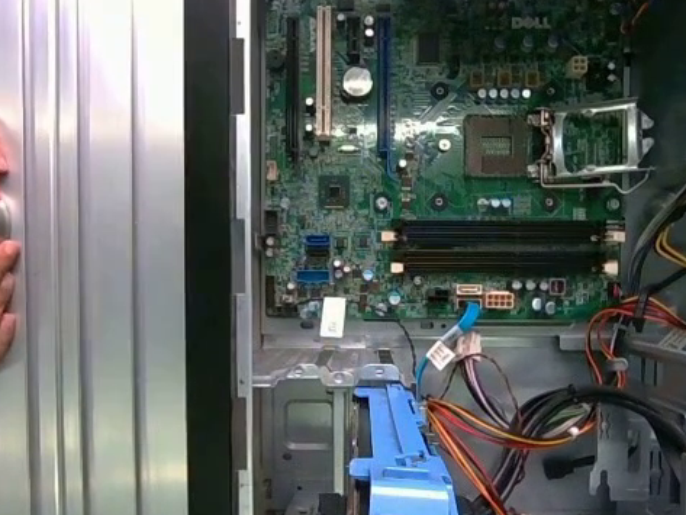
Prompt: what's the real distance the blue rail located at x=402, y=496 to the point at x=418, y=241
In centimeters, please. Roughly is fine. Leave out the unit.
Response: 28

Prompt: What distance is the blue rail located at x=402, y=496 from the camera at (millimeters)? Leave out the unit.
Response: 115

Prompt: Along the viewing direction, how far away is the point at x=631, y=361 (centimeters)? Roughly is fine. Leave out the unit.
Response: 36

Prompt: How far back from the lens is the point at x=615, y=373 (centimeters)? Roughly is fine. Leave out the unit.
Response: 36

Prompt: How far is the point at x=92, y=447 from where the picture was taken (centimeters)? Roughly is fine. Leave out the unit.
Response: 41

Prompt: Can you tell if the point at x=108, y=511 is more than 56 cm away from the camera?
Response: no

